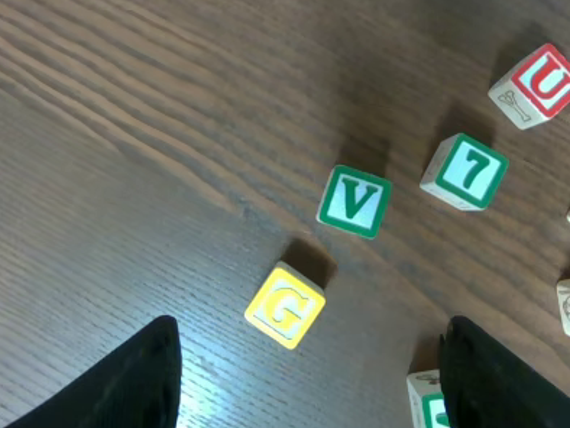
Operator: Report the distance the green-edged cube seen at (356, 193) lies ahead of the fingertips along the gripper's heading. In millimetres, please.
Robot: Along the gripper's pointing direction, the green-edged cube seen at (356, 193) lies ahead of the fingertips by 135 millimetres.
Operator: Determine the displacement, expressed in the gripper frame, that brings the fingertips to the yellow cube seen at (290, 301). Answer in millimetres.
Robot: The hand-frame displacement from the fingertips to the yellow cube seen at (290, 301) is 8 millimetres left, 82 millimetres down and 108 millimetres forward.
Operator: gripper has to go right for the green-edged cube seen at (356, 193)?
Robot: yep
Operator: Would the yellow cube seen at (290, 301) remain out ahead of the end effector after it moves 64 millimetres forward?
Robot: yep
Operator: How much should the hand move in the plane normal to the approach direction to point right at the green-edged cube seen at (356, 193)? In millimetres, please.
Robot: The sideways and vertical offset from the gripper's axis to the green-edged cube seen at (356, 193) is 25 millimetres right and 37 millimetres down.
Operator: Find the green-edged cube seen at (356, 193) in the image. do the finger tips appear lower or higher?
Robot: The finger tips are lower in the image.
